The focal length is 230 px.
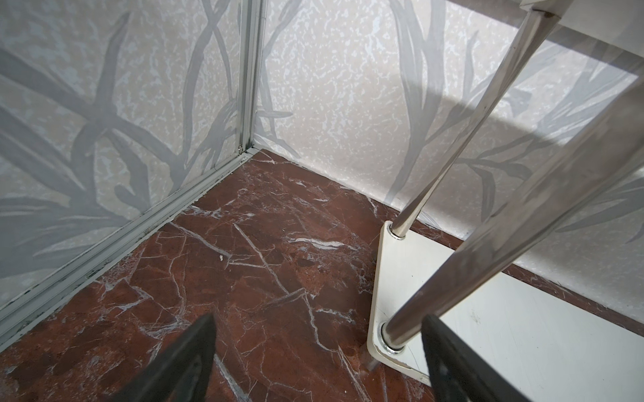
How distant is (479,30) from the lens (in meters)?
0.363

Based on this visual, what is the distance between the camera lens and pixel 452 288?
16.2 centimetres

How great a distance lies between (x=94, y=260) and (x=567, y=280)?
35.19 inches

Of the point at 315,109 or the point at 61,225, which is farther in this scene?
the point at 315,109

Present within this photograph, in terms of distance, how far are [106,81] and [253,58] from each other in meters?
0.275

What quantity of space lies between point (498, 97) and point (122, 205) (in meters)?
0.510

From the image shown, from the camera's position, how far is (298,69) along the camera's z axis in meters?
0.474

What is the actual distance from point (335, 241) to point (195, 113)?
13.27 inches

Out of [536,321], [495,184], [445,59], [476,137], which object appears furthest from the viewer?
[495,184]

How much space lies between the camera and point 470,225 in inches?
21.01

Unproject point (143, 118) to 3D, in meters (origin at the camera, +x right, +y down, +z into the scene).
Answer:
(-0.259, -0.112, 0.329)

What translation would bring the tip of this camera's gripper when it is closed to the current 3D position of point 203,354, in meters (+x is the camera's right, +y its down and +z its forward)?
(-0.044, 0.004, -0.009)

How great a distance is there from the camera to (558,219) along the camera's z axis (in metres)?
0.114

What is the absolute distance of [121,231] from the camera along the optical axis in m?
0.356

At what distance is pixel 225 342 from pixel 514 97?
22.09 inches

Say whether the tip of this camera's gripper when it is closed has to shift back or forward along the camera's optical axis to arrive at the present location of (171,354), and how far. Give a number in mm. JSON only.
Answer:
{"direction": "back", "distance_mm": 23}

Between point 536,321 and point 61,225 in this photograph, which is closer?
point 61,225

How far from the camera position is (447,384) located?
7.9cm

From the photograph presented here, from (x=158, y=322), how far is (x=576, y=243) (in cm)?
76.1

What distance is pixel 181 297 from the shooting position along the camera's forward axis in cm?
26.8

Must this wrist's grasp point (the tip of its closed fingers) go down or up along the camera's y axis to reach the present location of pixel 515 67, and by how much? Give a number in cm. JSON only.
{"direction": "up", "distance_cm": 16.6}

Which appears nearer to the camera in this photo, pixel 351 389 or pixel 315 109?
pixel 351 389

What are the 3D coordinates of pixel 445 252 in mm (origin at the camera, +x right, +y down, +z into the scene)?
(200, 78, 362)

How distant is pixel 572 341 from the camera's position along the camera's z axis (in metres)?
0.303

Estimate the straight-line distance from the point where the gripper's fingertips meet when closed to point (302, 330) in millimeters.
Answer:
213

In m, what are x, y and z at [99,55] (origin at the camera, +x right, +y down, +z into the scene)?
(-0.249, -0.152, 0.253)

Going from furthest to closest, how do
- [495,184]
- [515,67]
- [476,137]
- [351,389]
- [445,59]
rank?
[495,184]
[476,137]
[445,59]
[351,389]
[515,67]
